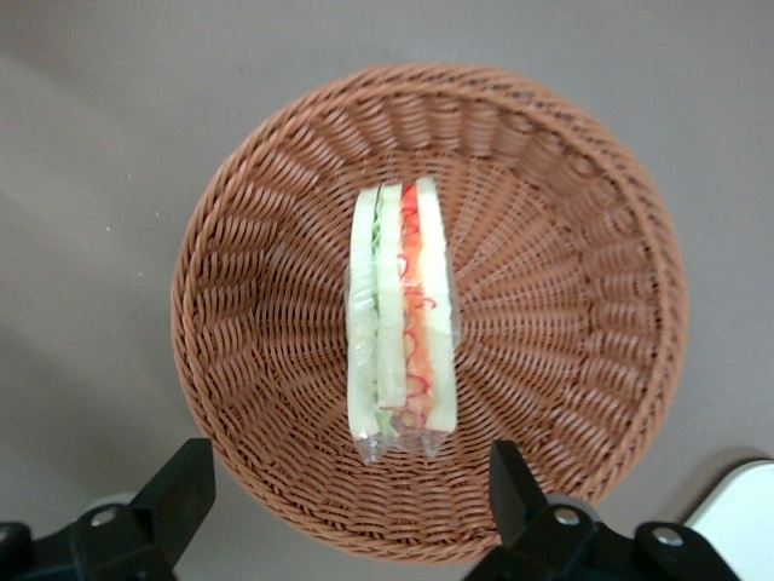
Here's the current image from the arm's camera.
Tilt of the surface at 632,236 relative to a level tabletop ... 67 deg
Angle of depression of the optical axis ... 81 deg
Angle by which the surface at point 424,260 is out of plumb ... 52 deg
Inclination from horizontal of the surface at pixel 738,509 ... 1 deg
